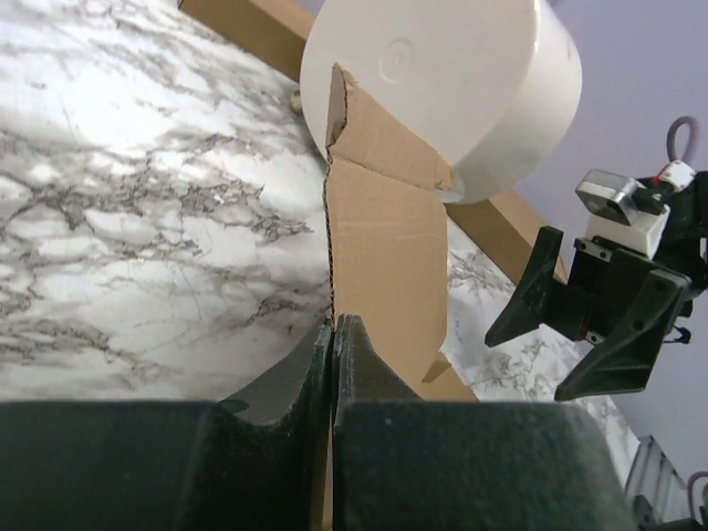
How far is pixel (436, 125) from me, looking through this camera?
36.9 centimeters
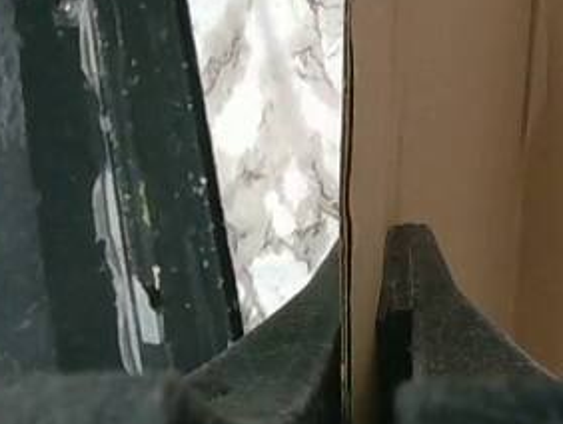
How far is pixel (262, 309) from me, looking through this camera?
42.9 centimeters
